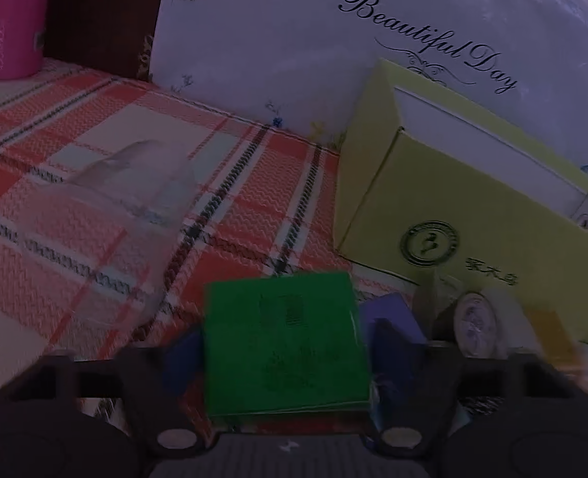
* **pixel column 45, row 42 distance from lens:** 31.4 cm
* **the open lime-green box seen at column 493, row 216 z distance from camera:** 19.1 cm
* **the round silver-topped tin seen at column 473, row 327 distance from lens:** 16.4 cm
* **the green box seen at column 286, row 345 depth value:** 13.3 cm
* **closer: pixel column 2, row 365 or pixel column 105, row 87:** pixel column 2, row 365
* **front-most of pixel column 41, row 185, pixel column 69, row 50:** pixel column 41, row 185
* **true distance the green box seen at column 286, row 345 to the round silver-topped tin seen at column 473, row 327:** 9.3 cm
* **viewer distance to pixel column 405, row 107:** 30.9 cm
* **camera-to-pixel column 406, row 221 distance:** 20.2 cm
